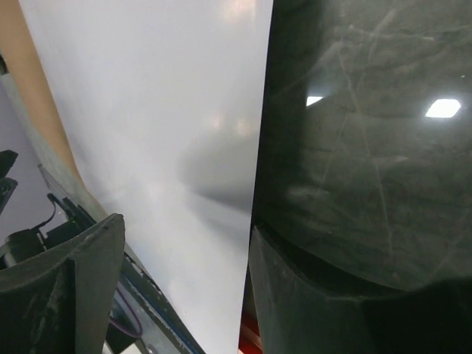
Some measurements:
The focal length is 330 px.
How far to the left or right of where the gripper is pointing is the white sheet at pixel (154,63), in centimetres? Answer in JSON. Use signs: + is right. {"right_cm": -1.5}
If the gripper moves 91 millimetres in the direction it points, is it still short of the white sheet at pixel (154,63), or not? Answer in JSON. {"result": false}
